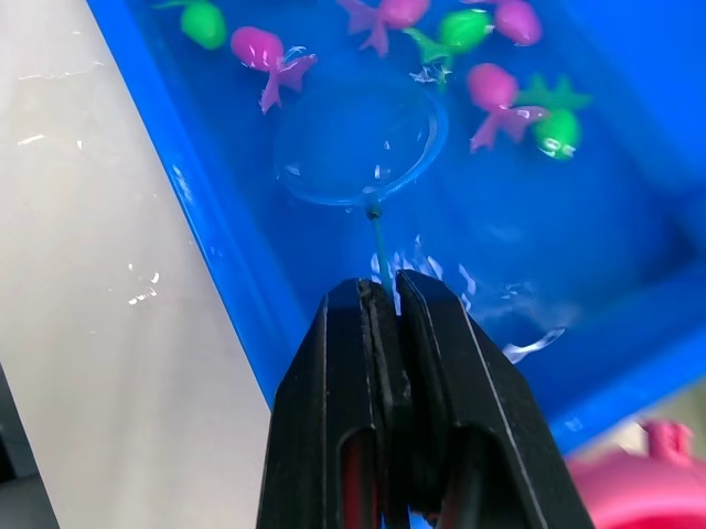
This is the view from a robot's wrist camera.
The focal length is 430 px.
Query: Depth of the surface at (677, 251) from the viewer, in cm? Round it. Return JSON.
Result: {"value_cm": 17}
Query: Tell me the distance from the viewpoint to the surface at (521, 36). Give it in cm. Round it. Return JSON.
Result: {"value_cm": 18}
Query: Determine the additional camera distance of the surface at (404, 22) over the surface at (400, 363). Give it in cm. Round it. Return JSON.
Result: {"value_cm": 11}
